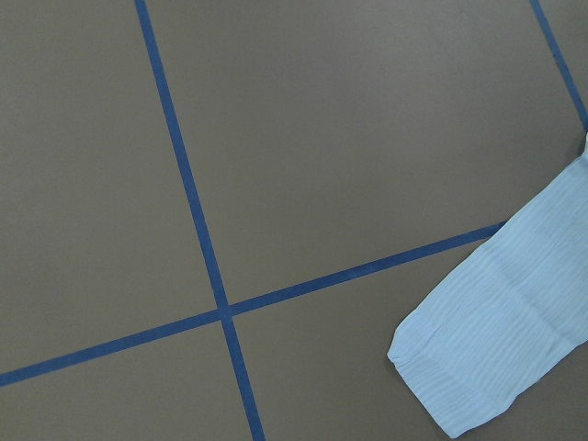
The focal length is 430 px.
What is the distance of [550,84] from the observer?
0.437m

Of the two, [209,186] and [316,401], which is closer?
[316,401]

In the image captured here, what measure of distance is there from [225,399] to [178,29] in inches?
13.59

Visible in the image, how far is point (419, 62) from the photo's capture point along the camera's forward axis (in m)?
0.429

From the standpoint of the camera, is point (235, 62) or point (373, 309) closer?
point (373, 309)

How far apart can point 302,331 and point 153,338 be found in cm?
12.7

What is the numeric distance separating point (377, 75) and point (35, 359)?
15.77 inches

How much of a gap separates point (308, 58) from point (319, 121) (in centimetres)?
6.7

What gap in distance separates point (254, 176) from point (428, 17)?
247 mm

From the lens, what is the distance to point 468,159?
16.36 inches

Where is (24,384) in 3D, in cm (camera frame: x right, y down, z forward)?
(-22.2, 13.3, 34.9)

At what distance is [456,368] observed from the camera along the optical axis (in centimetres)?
37.7

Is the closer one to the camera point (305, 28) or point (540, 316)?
point (540, 316)

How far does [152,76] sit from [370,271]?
0.898 feet

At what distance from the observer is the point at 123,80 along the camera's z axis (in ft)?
1.316

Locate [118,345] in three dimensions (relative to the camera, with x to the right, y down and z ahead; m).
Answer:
(-0.149, 0.104, 0.360)

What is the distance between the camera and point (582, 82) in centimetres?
44.1

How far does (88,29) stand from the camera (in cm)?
40.7

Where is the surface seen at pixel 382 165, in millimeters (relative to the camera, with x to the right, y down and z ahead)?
(84, -55, 407)

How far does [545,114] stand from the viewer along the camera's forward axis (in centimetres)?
43.1

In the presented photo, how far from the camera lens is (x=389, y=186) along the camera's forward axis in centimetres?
40.4
